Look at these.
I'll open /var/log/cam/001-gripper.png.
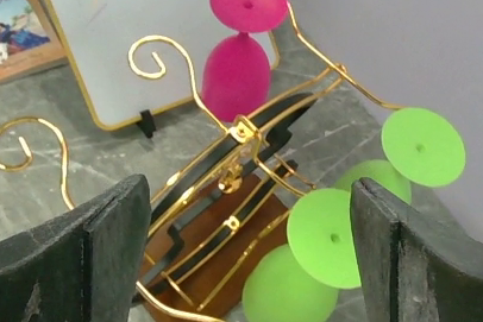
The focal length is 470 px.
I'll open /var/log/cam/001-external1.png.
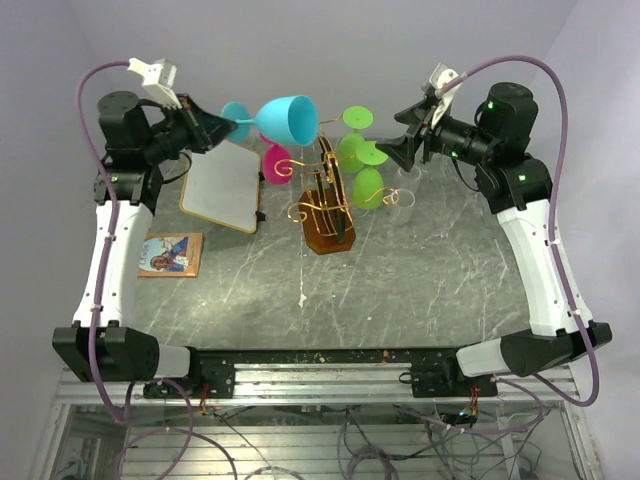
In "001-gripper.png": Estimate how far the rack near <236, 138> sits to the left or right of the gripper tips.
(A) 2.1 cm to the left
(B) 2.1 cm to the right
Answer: A
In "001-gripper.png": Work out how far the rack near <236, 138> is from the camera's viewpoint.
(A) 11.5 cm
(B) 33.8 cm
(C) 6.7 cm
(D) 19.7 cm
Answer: B
